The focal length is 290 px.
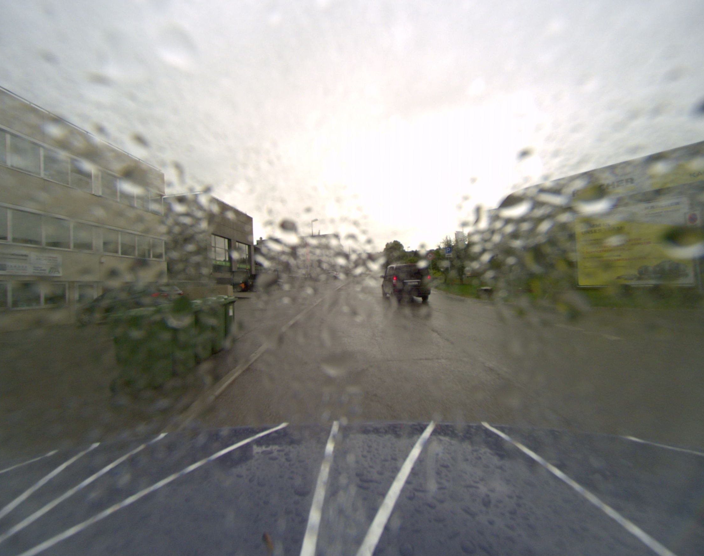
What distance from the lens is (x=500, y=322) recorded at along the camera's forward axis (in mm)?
8890

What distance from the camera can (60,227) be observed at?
49.8ft

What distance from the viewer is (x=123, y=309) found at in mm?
10055

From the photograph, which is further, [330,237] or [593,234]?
[330,237]

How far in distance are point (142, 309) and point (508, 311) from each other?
44.4ft

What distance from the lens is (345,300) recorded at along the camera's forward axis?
1644 cm

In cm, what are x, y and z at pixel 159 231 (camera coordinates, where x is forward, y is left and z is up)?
(1953, 1357, 323)

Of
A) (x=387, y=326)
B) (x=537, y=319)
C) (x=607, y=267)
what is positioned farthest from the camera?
(x=607, y=267)

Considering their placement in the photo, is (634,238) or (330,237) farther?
(330,237)

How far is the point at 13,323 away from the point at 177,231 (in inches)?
611

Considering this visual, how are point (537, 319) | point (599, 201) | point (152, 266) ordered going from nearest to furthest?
point (537, 319)
point (152, 266)
point (599, 201)

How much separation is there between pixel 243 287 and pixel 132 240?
897cm

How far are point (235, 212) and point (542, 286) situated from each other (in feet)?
94.8

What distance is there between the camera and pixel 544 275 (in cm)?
2571

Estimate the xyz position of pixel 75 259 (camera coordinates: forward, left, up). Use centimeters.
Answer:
(1380, 1400, 92)

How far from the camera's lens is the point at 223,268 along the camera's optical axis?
28.1 m

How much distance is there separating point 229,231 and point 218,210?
8.27 ft

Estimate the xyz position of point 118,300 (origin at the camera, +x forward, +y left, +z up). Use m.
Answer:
(10.20, 8.64, -0.84)

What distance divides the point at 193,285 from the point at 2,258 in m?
11.8

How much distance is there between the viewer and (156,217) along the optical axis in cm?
1932

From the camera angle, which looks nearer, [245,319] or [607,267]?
[245,319]

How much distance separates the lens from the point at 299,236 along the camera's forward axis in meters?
69.5

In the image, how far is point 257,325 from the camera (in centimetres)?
912
